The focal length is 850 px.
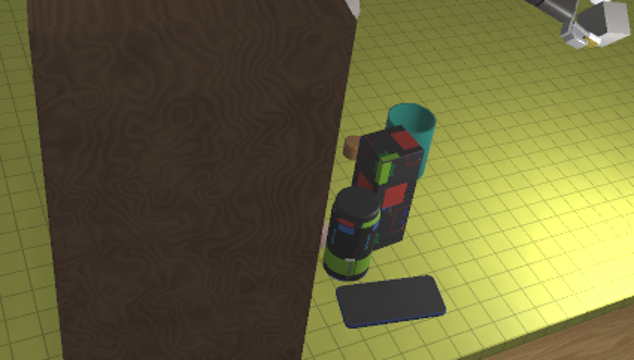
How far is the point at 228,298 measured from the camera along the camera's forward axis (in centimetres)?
105.8

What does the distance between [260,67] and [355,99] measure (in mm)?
847

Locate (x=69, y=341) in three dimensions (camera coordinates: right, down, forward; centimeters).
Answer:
(-27.7, 18.1, 103.0)

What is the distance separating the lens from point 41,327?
3.992ft

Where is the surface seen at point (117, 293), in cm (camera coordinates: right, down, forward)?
(-21.9, 12.4, 99.8)

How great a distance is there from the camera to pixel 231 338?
111.4 cm

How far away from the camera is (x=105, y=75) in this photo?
794mm

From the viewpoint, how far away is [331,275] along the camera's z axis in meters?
1.319

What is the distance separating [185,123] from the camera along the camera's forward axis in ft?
2.810

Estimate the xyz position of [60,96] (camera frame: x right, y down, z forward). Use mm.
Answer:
(-228, -76, 798)

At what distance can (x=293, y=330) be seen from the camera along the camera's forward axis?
1.141 metres

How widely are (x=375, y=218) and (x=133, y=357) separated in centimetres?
37.9

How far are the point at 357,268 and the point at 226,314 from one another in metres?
0.281

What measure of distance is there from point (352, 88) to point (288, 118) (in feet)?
2.690

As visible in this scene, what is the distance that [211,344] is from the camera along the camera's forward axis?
1.110 meters

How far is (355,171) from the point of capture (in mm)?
1318
